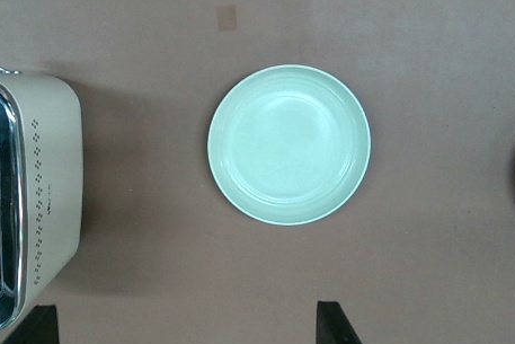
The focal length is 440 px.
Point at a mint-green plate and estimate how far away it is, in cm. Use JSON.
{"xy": [290, 129], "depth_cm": 55.0}
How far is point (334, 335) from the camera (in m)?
0.125
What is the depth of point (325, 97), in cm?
53.9
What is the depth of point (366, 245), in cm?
57.6
